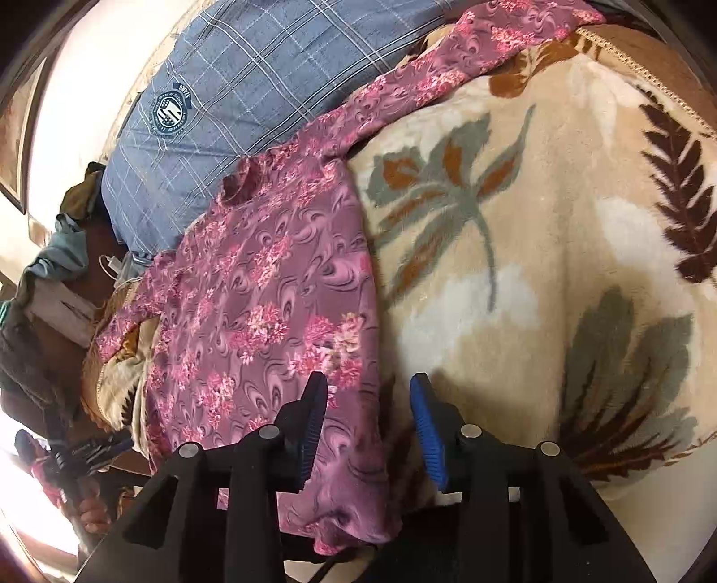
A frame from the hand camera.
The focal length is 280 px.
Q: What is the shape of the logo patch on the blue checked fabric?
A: Round
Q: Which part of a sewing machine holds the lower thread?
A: The bobbin
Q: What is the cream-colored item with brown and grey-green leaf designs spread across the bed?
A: It is a soft, leaf-patterned blanket.
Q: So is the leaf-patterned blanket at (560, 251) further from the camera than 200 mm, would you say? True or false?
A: False
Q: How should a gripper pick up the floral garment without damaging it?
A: Pinch a fold gently and lift slowly
